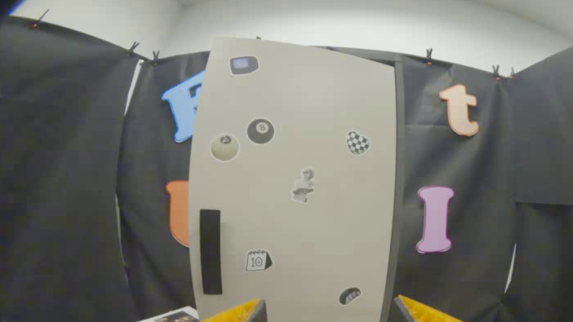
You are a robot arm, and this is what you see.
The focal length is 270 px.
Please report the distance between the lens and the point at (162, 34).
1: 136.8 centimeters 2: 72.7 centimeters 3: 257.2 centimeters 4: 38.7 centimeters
1
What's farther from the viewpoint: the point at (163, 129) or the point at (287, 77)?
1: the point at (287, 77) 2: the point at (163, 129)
2
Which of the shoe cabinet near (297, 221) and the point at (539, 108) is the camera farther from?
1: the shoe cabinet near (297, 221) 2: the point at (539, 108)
2
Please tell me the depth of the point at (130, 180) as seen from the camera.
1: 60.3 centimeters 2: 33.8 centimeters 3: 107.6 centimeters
3
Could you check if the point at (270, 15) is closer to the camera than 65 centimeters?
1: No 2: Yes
1
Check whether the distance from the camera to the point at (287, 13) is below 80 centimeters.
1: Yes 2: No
2
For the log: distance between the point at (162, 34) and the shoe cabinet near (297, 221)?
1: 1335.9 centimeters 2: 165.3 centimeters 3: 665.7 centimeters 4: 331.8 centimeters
2
